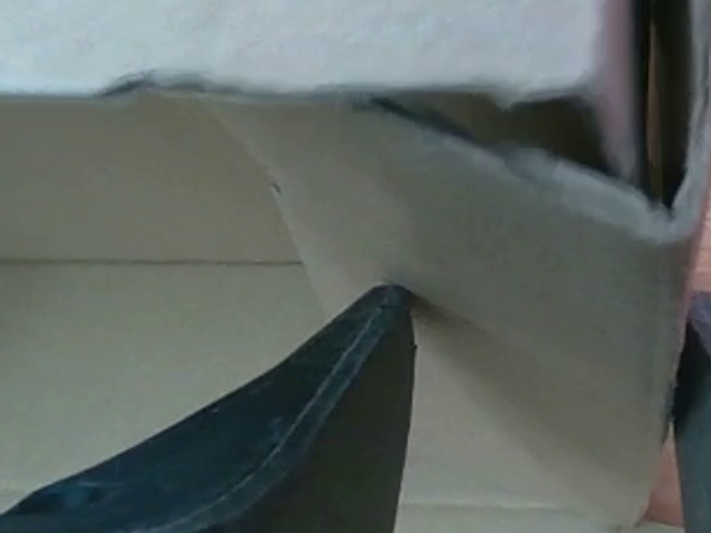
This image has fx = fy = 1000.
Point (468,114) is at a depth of 3.1 in.
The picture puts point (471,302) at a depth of 5.1 in.
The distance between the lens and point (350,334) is 5.0 in.
